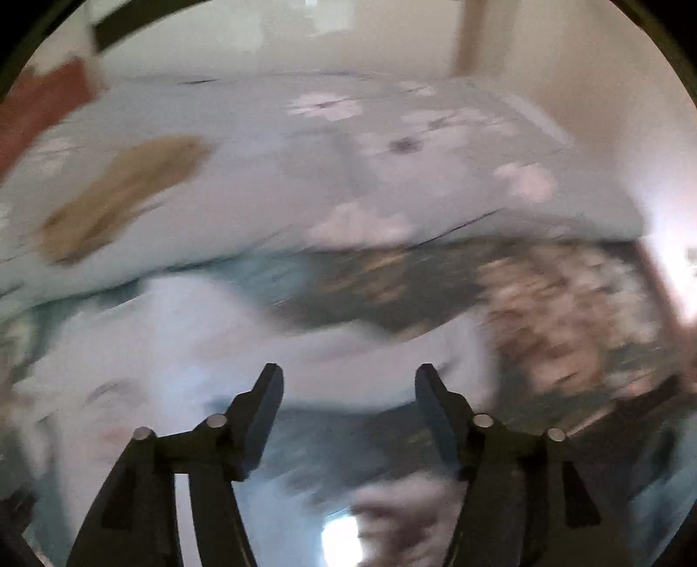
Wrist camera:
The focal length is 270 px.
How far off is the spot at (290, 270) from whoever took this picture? 33.3 cm.
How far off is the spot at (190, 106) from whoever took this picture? 64.1 cm.
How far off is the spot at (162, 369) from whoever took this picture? 26.3 cm.
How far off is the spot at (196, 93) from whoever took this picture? 70.5 cm.
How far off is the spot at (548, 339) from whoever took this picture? 28.0 cm.
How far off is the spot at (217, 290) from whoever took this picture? 31.8 cm.
